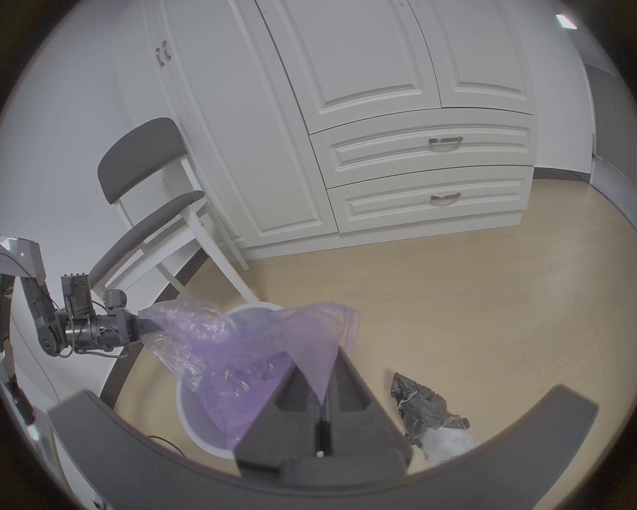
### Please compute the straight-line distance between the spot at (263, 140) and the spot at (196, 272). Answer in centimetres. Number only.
97.7

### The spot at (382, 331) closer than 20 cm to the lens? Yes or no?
No.

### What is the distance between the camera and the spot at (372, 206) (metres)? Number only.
0.567

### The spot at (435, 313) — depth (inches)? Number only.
15.0

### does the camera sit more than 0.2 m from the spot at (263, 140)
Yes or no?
Yes.

